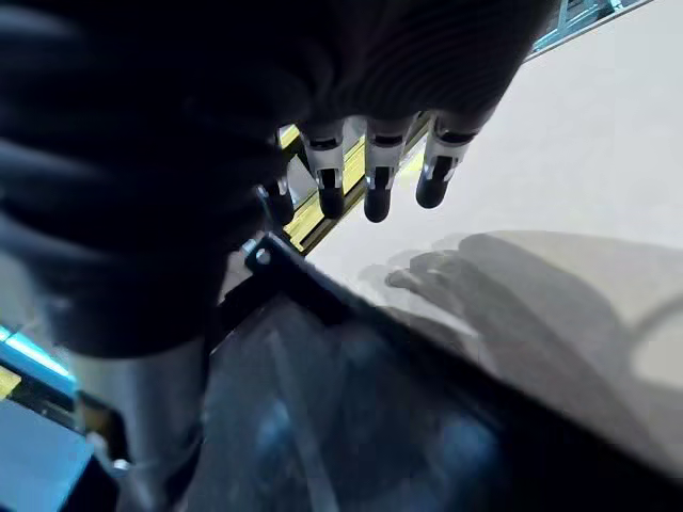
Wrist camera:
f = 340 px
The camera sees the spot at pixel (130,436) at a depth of 72 mm.
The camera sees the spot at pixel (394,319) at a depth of 161 mm.
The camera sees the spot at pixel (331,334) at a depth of 183 mm.
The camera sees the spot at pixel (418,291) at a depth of 171 mm.
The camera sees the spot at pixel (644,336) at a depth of 96 mm.
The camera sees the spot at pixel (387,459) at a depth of 118 mm.
